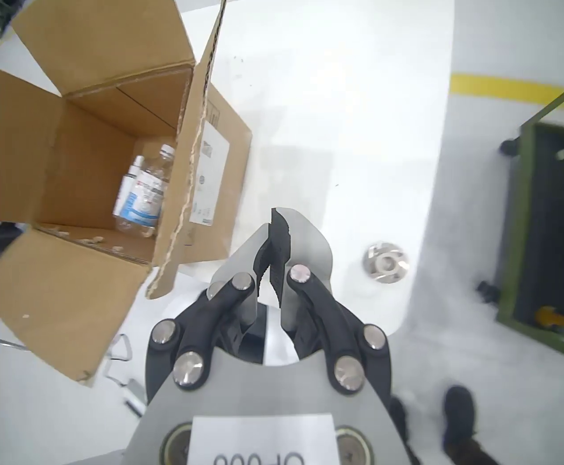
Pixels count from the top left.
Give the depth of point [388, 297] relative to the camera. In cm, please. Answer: Roughly 30.0 cm.
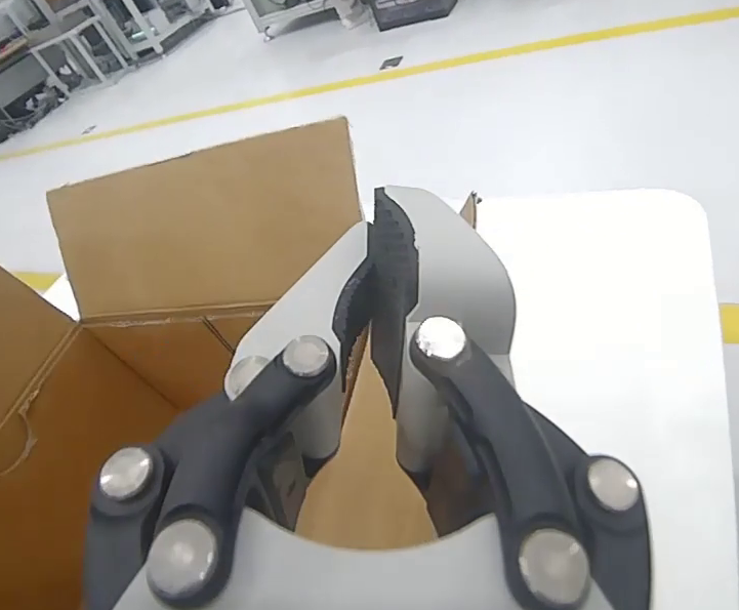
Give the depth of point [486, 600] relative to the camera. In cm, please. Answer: Roughly 6.1 cm.
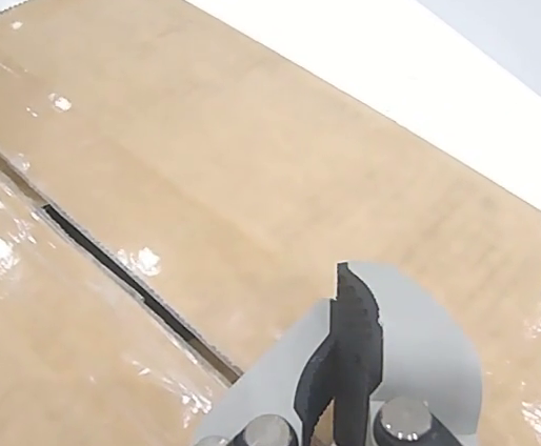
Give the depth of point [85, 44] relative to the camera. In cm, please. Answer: Roughly 25.0 cm.
